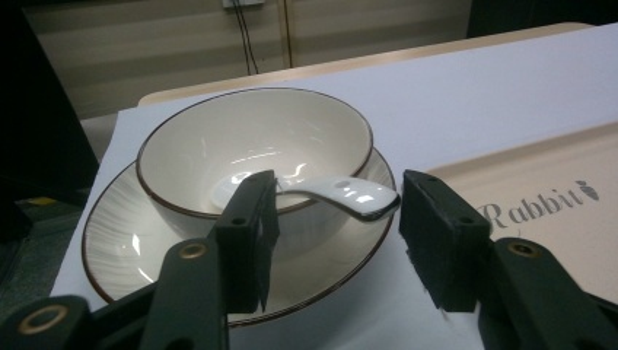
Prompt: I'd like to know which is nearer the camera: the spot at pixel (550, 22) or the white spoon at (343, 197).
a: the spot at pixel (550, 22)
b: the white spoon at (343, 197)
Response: b: the white spoon at (343, 197)

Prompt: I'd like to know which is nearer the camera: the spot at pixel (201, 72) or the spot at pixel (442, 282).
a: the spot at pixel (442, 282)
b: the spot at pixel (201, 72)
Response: a: the spot at pixel (442, 282)

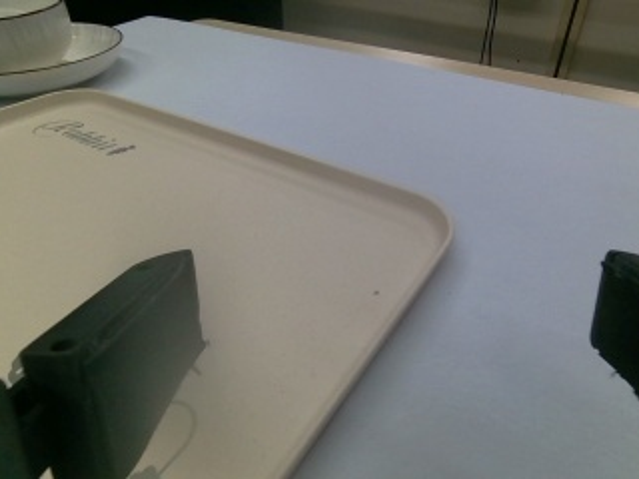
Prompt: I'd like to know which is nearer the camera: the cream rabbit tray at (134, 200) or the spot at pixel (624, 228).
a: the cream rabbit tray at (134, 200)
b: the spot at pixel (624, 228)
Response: b: the spot at pixel (624, 228)

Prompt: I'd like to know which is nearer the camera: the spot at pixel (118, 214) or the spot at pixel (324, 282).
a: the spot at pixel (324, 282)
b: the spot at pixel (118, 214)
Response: a: the spot at pixel (324, 282)

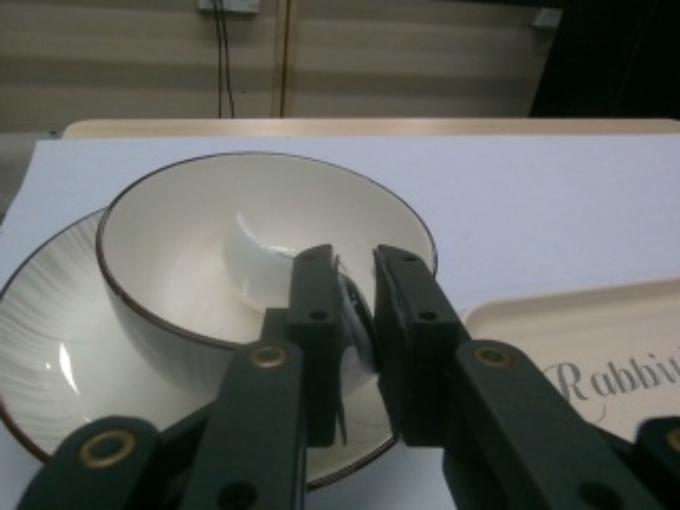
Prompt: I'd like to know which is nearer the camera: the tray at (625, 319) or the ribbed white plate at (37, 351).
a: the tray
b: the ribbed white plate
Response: b: the ribbed white plate

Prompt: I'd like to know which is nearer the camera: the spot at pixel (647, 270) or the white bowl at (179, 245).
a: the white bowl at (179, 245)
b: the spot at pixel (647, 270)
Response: a: the white bowl at (179, 245)

